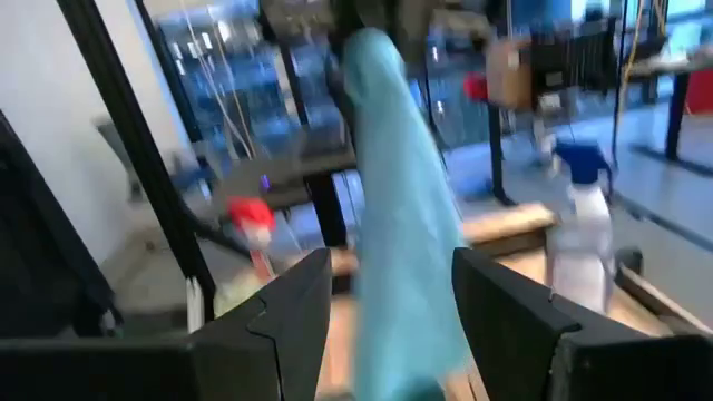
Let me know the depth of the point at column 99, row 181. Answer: Maybe 3071mm.
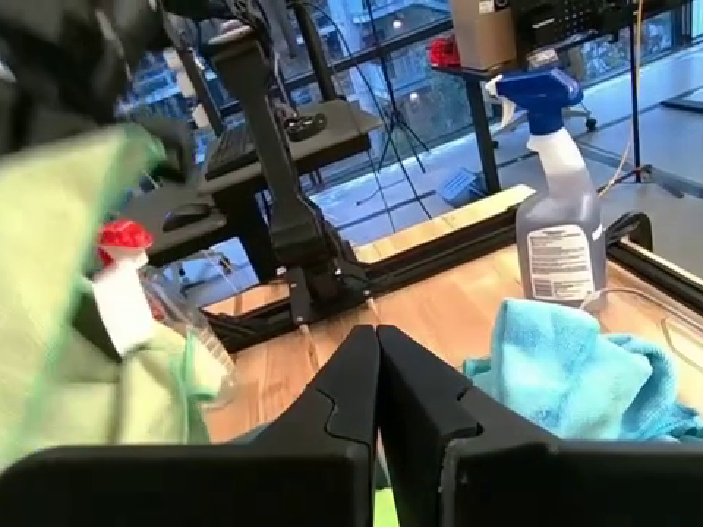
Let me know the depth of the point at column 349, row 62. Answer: Maybe 3555mm.
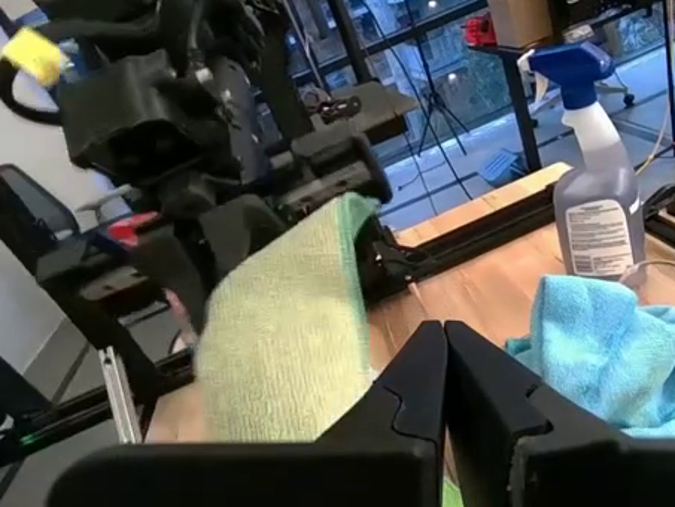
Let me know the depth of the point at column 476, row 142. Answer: Maybe 3510mm.
